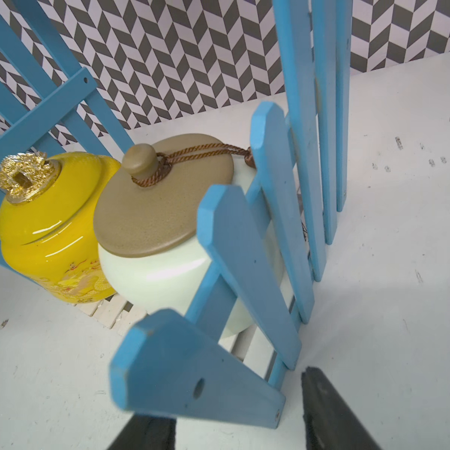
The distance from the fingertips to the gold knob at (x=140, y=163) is 4.7 inches.
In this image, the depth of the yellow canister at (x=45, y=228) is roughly 7.8 inches.
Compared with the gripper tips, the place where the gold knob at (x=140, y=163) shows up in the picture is higher.
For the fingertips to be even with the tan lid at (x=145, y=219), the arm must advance 2.7 inches.
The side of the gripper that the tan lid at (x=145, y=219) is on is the left.
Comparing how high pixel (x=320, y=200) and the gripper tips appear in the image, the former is higher.
